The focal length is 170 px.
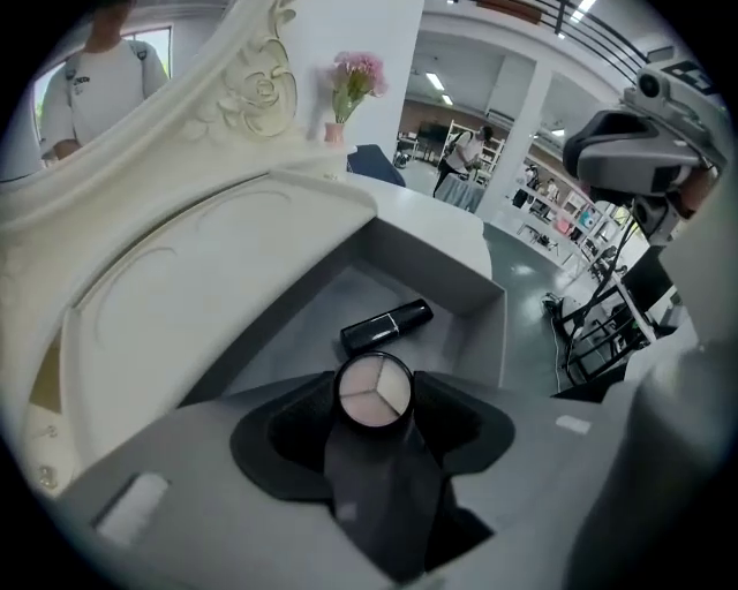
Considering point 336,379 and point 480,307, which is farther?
point 480,307

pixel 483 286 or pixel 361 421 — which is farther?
pixel 483 286

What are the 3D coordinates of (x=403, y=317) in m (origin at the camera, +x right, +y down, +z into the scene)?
(0.024, 0.022, 0.137)

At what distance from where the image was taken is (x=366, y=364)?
9.9 cm

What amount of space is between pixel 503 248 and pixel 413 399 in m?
2.749

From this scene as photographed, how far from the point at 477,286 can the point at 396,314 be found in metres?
0.079

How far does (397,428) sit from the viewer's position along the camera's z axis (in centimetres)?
8.0

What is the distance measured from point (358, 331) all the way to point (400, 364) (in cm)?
4.1

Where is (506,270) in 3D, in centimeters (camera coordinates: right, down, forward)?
(158.7, -23.9, 175.6)

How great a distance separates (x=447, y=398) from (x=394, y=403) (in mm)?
35

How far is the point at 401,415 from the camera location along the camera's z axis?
0.084 metres

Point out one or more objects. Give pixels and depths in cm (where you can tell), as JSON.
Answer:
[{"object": "round compact", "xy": [373, 386], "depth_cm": 9.4}, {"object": "open grey box", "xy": [460, 274]}, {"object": "black tube", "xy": [386, 325], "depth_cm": 13.1}]

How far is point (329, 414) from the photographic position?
3.20 inches

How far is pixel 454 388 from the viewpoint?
7.1 centimetres

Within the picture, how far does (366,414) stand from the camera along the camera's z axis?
0.083 metres

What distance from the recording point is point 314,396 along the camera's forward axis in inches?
2.85

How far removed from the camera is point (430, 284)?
0.165 m
